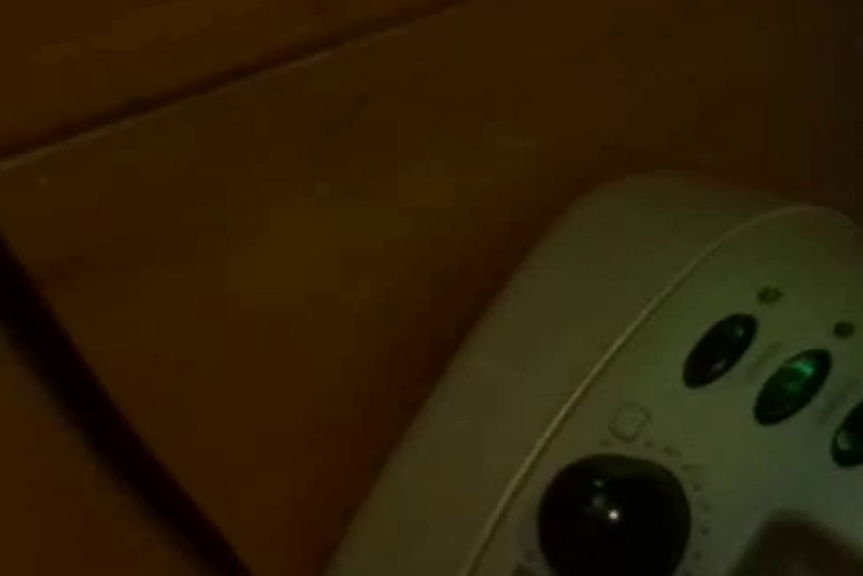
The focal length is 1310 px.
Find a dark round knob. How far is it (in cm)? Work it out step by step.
Pixel: (612, 514)
Edge pixels: (544, 492), (680, 560)
Apparent size = √((680 − 544)² + (560 − 492)²) = 152 px
Real size ≈ 2.5 cm
Distance from the camera = focal length × real size ÷ apparent size = 1310 × 2.5 ÷ 152 = 21.5 cm
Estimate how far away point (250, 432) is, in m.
0.234
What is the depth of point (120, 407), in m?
0.213
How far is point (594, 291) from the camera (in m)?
0.233
